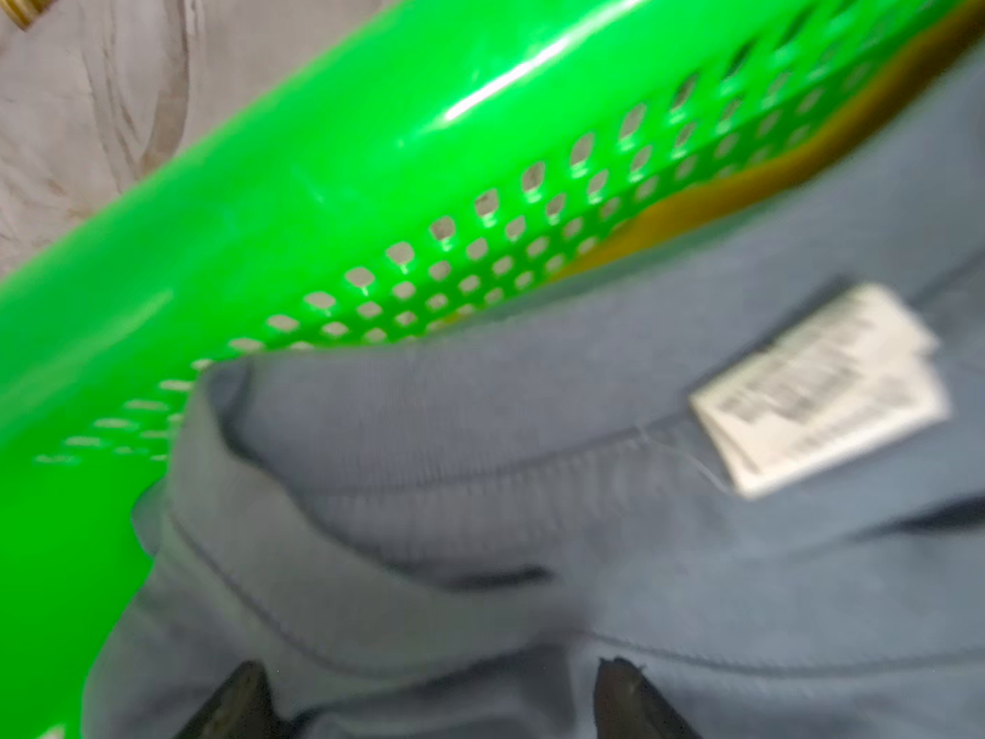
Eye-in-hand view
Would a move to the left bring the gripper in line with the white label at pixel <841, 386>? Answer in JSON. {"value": false}
